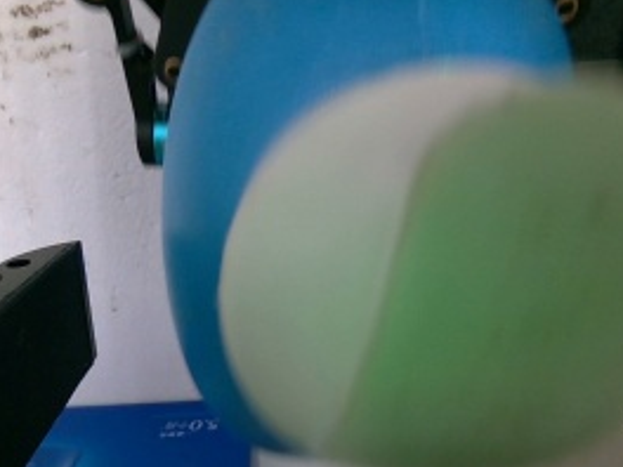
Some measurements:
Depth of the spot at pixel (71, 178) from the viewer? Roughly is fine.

about 0.28 meters

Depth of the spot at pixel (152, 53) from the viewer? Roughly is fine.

about 0.13 meters

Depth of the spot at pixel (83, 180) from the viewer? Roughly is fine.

about 0.29 meters

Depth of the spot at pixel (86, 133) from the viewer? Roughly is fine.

about 0.28 meters

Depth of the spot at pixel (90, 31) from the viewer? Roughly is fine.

about 0.27 meters

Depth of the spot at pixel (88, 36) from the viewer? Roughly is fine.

about 0.27 meters

